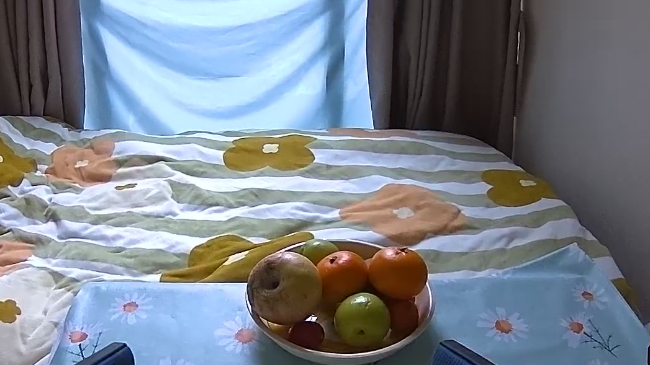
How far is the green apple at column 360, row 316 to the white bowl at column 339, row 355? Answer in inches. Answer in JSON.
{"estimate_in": 1.8}

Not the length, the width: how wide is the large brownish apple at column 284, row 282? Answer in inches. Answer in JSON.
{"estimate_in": 2.8}

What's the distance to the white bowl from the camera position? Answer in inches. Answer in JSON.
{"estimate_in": 15.8}

